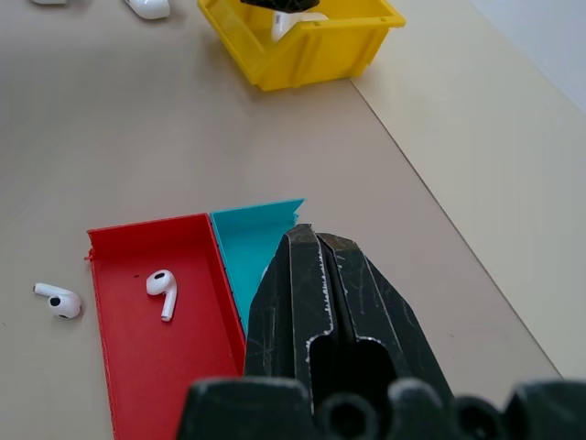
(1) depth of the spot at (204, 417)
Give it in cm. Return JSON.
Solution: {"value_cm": 4.6}
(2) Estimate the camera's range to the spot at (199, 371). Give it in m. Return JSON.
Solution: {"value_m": 0.213}
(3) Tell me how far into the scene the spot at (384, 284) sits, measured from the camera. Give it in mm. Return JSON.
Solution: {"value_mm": 71}
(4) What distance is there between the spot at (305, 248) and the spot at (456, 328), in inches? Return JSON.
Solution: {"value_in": 10.3}
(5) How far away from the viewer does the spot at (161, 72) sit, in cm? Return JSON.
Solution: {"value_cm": 33.4}
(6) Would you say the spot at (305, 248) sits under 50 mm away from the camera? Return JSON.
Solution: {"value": false}
